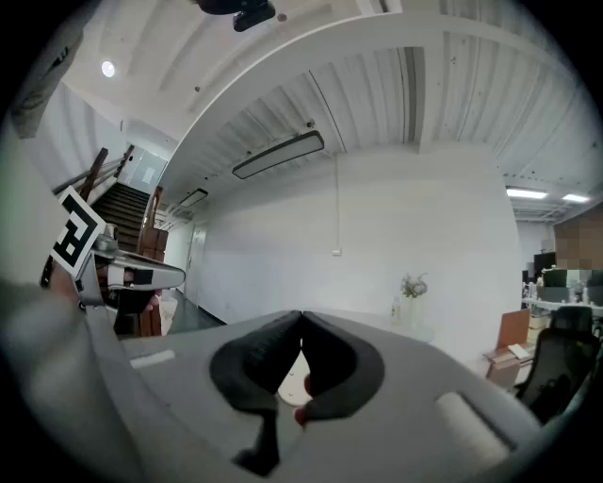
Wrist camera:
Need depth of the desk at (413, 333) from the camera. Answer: 66.0 cm
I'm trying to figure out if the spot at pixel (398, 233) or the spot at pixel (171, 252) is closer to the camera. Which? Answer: The spot at pixel (398, 233)
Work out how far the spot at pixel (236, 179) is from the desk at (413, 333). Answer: 302.5 cm
